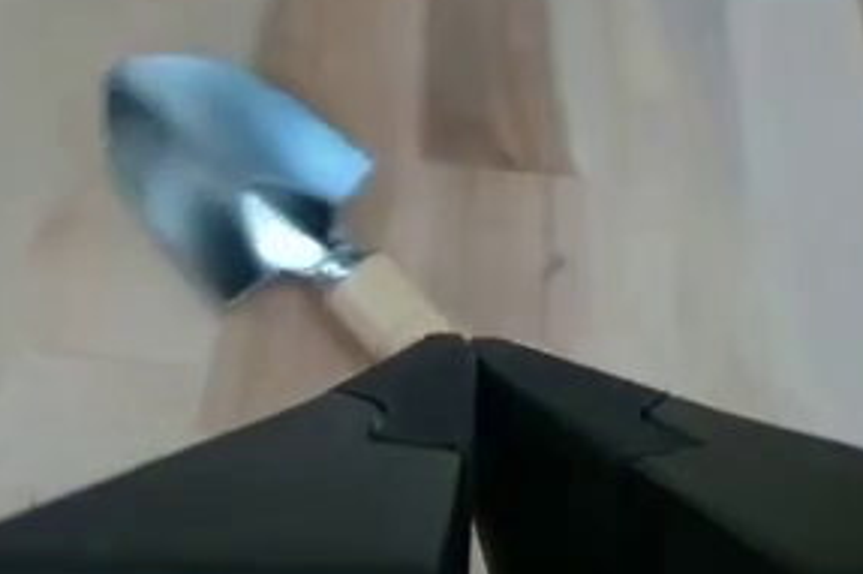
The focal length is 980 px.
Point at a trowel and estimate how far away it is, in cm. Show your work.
Location: (239, 172)
Opposite edges: (213, 292), (334, 131)
Size in pixels = sqrt((334 - 213)^2 + (292 - 131)^2) = 201 px
Real size ≈ 4.8 cm
Depth = focal length * real size / size in pixels = 980 * 4.8 / 201 = 23.4 cm
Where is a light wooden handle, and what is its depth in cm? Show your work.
Location: (380, 302)
Opposite edges: (359, 338), (417, 286)
Size in pixels = sqrt((417 - 359)^2 + (338 - 286)^2) = 78 px
Real size ≈ 1.8 cm
Depth = focal length * real size / size in pixels = 980 * 1.8 / 78 = 22.6 cm
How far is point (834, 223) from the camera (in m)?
0.253
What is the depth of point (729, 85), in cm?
26.9
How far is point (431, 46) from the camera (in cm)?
26.0
